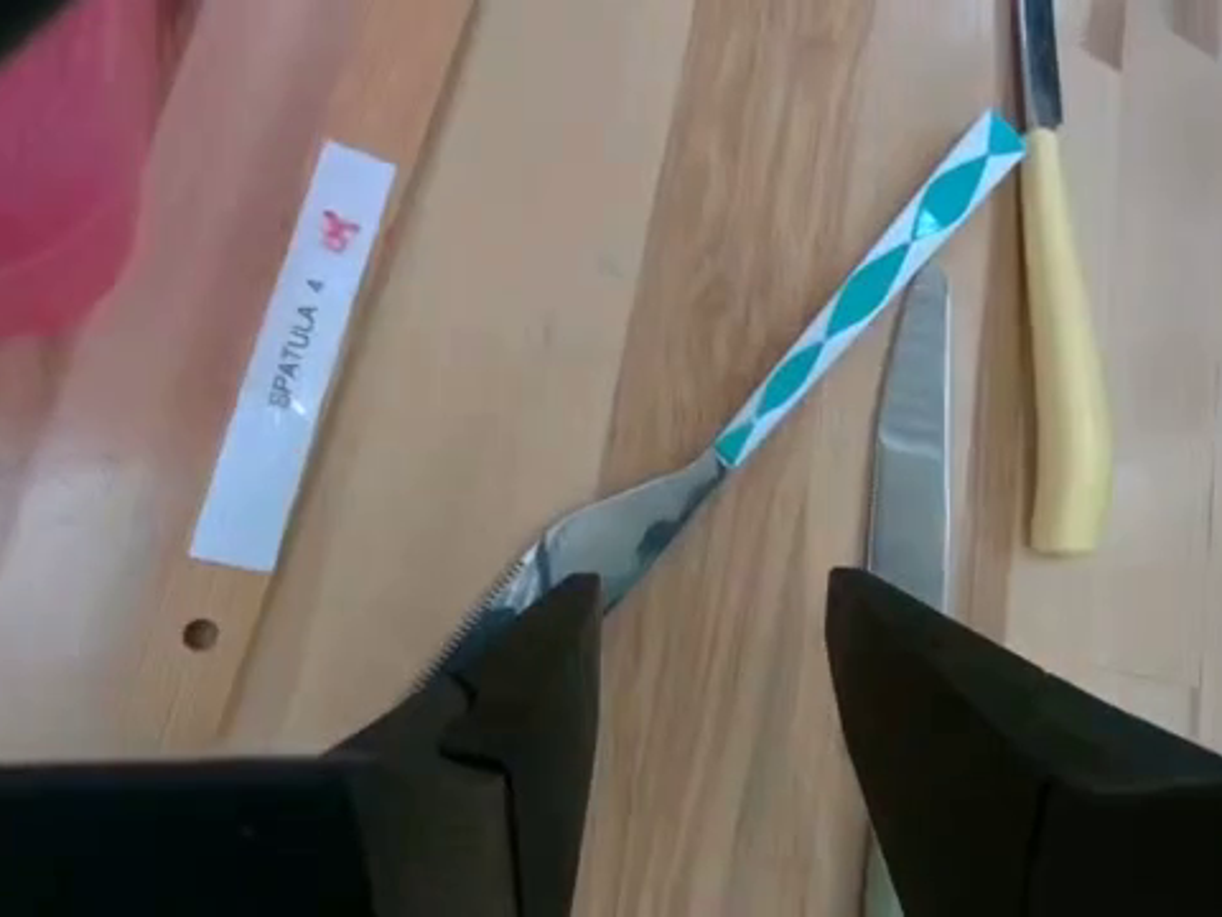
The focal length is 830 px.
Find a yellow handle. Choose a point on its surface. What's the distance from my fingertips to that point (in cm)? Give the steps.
Where the fingertips would meet: pixel (726, 611), depth ≈ 11.0 cm
Yellow handle: pixel (1062, 357), depth ≈ 20.7 cm
Ahead = object depth − fingertip depth = 20.7 − 11.0 = 9.7 cm
Right of the fingertips ≈ 9.4 cm
Down from the fingertips ≈ -4.6 cm
Straight-line distance = √(ahead² + right² + down²) = √(9.7² + 9.4² + (-4.6)²) = 14.3 cm
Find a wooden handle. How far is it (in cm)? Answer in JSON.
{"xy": [301, 357], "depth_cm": 14.2}
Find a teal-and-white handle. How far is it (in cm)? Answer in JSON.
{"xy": [874, 268], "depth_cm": 18.7}
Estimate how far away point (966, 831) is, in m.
0.07
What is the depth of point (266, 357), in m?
0.14
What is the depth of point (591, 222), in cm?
16.9
